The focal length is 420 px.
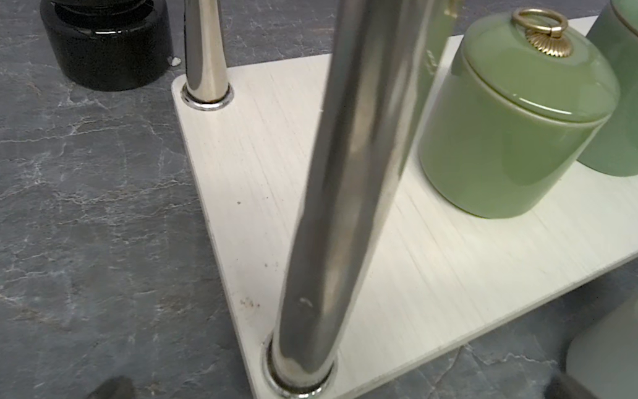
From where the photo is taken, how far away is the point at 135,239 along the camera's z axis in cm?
26.4

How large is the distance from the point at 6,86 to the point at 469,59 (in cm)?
33.8

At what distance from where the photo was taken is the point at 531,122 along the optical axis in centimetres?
17.2

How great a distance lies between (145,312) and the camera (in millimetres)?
241

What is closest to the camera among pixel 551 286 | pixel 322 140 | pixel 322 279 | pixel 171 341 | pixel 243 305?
pixel 322 140

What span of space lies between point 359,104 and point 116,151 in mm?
284

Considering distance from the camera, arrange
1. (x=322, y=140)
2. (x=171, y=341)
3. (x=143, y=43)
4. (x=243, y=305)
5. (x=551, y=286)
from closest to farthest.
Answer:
(x=322, y=140) < (x=243, y=305) < (x=551, y=286) < (x=171, y=341) < (x=143, y=43)

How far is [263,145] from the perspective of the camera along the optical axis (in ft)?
0.771

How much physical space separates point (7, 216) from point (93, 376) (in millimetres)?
115

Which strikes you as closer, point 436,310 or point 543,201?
point 436,310

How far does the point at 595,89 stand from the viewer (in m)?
0.175

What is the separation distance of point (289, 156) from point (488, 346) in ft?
0.527

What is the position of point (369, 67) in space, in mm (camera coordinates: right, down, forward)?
(7, -17, 54)

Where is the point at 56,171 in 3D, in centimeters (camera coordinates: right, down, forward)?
(-17.6, -1.9, 28.4)

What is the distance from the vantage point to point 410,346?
183 millimetres

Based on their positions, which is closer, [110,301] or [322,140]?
[322,140]

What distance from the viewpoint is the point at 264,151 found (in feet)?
0.763

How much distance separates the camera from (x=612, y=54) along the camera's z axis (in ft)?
0.737

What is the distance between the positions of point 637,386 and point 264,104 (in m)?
0.235

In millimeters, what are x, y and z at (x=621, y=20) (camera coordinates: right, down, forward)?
(164, -91, 215)

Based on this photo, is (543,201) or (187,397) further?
(543,201)

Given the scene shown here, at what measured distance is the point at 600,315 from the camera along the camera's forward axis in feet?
0.920

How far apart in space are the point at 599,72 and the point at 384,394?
18.4cm
